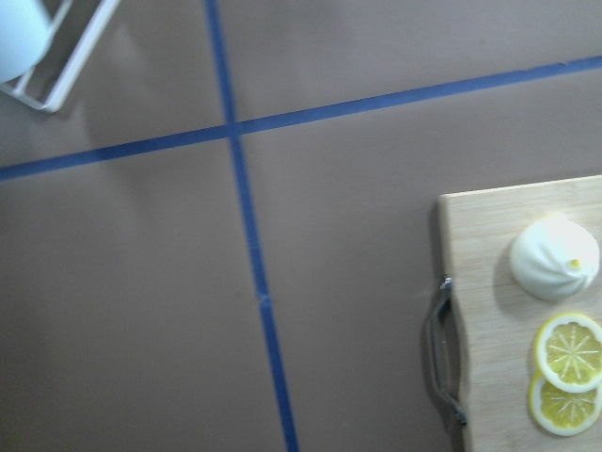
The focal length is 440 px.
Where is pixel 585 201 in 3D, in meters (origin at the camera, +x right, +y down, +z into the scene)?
(0.218, -0.021, 0.335)

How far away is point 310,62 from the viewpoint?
13.52 inches

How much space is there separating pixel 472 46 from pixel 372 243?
175 mm

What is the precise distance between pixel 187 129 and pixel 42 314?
0.18 metres

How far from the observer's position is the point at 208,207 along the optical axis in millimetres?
344

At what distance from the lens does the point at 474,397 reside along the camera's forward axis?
0.34m

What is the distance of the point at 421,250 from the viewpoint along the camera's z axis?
34.8 cm

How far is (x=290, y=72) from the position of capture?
343 mm

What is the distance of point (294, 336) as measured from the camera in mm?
347

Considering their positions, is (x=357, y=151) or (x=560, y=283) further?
(x=357, y=151)

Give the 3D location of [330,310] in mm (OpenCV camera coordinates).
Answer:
(23, 65, 348)

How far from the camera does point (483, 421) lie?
0.34m

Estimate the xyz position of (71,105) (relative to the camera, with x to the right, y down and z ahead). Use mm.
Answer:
(-178, -95, 340)

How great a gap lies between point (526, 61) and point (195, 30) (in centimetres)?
26.3

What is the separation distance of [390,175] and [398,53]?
0.10m

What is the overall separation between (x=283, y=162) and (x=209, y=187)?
0.06m

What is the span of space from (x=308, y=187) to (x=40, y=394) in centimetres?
26.6

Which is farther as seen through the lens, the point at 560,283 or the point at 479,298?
the point at 479,298

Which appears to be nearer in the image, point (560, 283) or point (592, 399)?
point (560, 283)

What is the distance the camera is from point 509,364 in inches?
13.21

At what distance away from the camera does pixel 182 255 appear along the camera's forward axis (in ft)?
1.13
